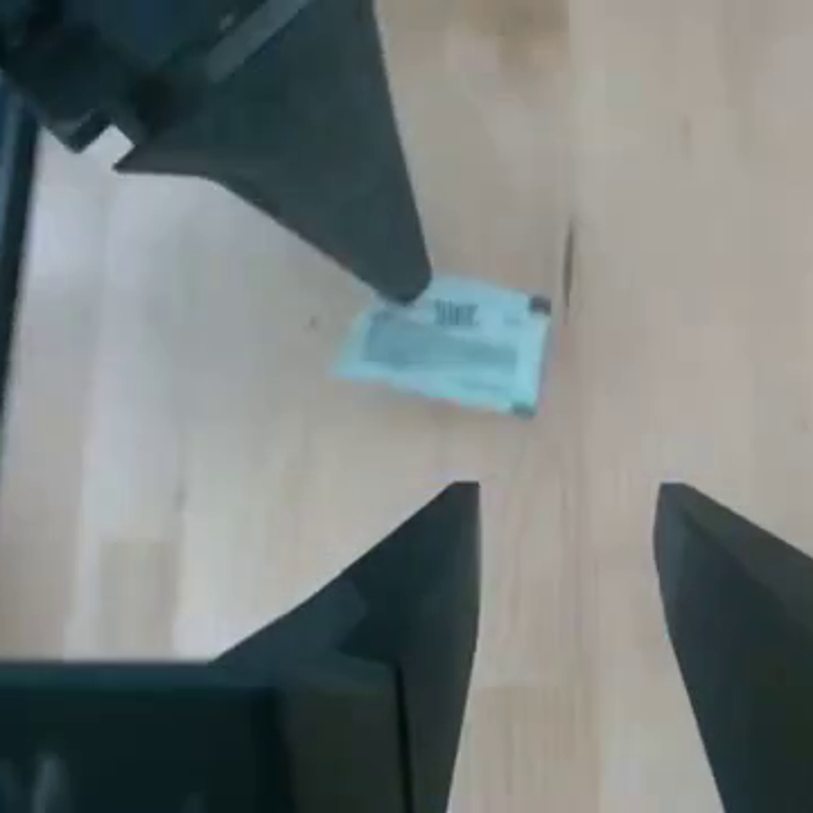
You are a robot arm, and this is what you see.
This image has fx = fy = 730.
Does the end effector need a leftward or rightward shift to align with the small whitish green-printed paper sachet? -> left
Is the small whitish green-printed paper sachet still farther away than 5 centimeters along the line the tool tip is pointing? -> yes
